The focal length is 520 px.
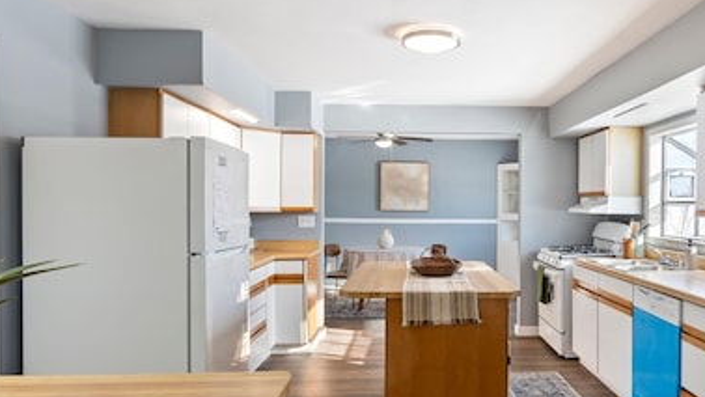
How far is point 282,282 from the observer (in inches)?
191

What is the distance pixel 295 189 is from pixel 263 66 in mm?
1344

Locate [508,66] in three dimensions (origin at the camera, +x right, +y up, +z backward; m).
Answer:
(1.16, 0.98, -3.76)

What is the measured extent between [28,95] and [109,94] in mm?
701

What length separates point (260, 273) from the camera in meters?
4.34

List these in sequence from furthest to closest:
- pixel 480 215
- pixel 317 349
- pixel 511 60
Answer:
pixel 480 215, pixel 317 349, pixel 511 60

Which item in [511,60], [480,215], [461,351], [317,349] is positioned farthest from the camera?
[480,215]

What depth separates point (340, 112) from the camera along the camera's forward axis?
5.52m

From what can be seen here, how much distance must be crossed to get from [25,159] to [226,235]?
3.27ft

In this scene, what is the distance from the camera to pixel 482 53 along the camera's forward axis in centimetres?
349

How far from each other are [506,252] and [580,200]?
2.04 m

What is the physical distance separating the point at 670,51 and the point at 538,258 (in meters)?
2.65

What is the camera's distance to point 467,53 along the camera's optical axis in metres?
3.51

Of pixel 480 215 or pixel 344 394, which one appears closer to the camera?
pixel 344 394

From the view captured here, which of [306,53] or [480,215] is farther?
[480,215]

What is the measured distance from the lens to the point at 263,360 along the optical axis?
4541mm

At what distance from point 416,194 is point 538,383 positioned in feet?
16.0

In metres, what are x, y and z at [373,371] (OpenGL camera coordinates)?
(0.19, -1.41, -4.19)

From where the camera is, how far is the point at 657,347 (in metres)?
2.61

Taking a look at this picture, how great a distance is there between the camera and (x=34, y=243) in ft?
9.39

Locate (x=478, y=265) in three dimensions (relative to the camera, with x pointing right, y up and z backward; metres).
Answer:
(0.86, -0.45, -3.41)

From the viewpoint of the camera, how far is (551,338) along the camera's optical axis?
14.7 feet

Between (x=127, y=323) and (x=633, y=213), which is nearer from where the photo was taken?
(x=127, y=323)
